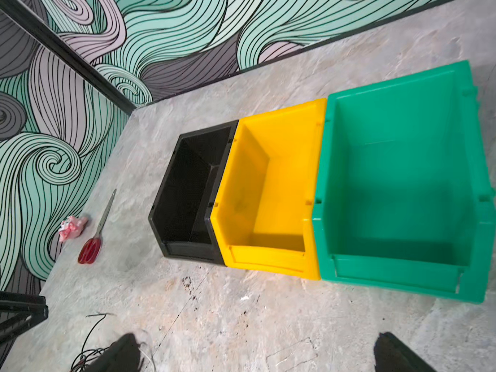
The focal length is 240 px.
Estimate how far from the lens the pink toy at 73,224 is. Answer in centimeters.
~57.5 cm

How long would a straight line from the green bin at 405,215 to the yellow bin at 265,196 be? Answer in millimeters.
~173 mm

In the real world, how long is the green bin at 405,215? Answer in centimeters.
~18.3 cm

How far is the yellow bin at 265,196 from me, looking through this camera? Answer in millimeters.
~352 mm

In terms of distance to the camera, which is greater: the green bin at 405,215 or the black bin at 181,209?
The black bin

